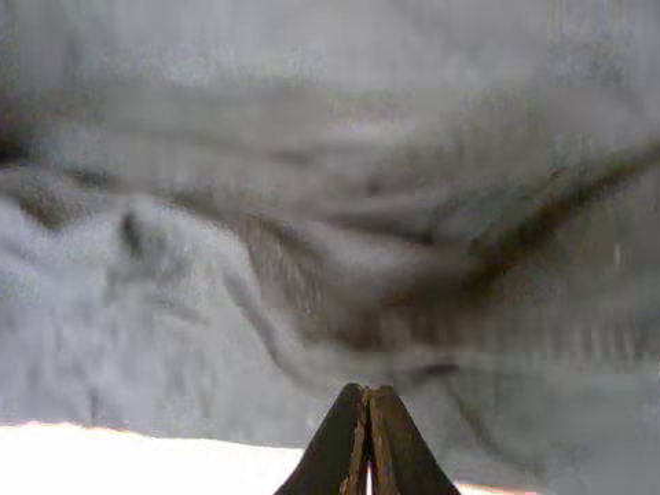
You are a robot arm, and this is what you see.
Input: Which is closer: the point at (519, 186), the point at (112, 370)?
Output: The point at (519, 186)
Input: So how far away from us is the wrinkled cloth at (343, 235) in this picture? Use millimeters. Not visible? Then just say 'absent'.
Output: ~207 millimeters
